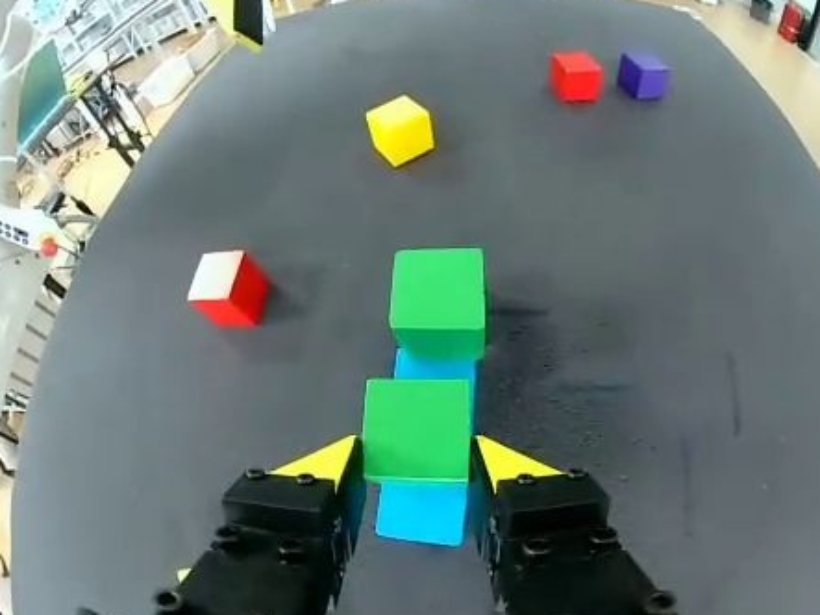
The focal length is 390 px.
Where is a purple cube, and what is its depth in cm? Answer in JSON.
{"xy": [643, 76], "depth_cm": 23.6}
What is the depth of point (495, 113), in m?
0.258
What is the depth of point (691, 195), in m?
0.204
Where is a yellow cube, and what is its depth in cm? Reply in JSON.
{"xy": [400, 123], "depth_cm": 22.1}
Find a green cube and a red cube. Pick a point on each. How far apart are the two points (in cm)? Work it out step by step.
Green cube: pixel (437, 293), depth ≈ 12.7 cm
Red cube: pixel (230, 286), depth ≈ 17.6 cm
Offset across the image ≈ 10.1 cm
Depth offset = 17.6 - 12.7 = 4.9 cm
Total distance = √(offset across the image² + depth offset²) = √(10.1² + 4.9²) = 11.2 cm
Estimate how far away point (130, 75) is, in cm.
280.7
